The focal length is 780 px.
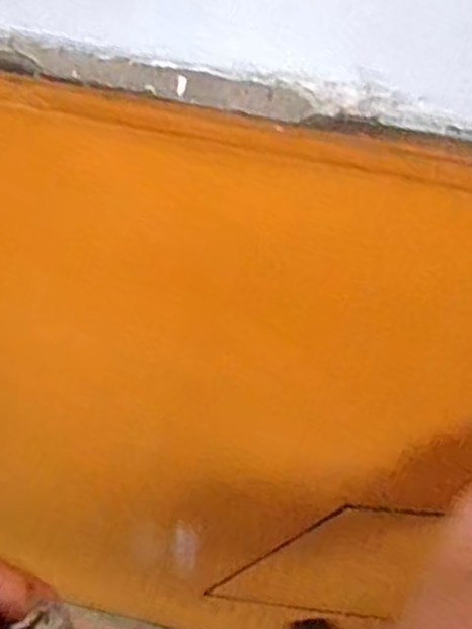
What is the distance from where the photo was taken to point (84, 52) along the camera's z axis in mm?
231

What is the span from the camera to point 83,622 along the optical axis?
669mm

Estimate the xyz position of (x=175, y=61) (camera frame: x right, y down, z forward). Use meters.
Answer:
(-0.017, -0.071, 0.228)

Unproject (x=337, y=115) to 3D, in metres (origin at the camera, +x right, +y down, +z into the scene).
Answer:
(0.029, -0.055, 0.223)

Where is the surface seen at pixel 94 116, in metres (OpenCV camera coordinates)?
(-0.041, -0.056, 0.230)

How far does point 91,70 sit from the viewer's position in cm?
22.7

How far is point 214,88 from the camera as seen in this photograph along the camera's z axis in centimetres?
22.5

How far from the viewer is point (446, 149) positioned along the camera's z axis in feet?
0.737

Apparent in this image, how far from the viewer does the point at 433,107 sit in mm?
222

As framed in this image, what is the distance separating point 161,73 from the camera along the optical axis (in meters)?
0.226

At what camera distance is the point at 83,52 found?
0.758 ft

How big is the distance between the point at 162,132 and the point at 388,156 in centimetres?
6.6

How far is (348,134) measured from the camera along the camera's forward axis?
0.738 feet

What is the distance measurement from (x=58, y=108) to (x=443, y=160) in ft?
0.365
